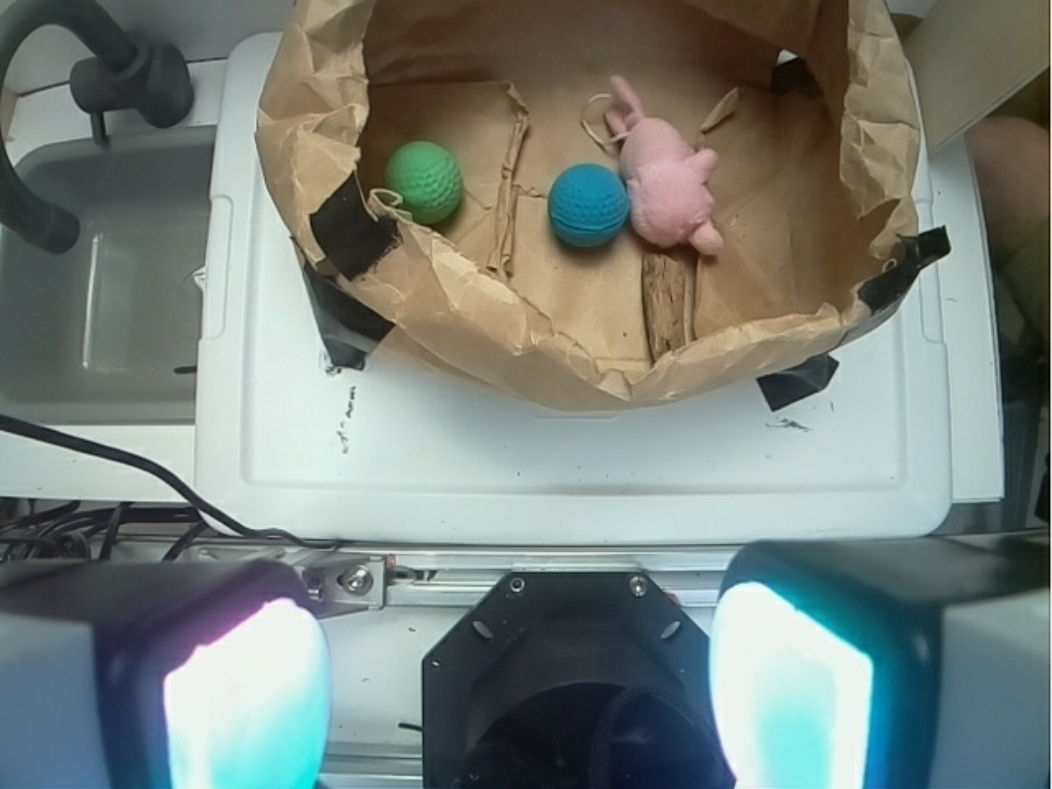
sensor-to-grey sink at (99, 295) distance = 31.1 cm
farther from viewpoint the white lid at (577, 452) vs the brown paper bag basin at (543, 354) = the white lid
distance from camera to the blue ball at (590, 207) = 26.2 cm
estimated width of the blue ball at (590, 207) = 4.1 cm
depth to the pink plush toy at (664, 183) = 26.2 cm
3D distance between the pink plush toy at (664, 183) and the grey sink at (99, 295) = 32.8 cm
